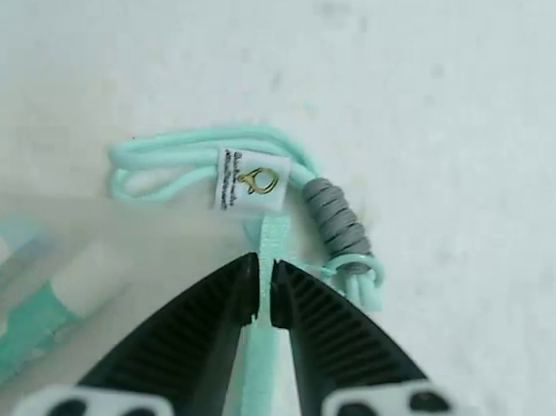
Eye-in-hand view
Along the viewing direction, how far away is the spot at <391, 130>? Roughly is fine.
approximately 18 cm
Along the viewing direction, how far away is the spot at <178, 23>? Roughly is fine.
approximately 19 cm
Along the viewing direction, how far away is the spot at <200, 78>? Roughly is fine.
approximately 19 cm
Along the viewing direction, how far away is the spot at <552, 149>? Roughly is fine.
approximately 18 cm
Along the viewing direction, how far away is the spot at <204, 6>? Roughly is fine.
approximately 19 cm
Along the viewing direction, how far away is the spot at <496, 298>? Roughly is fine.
approximately 17 cm
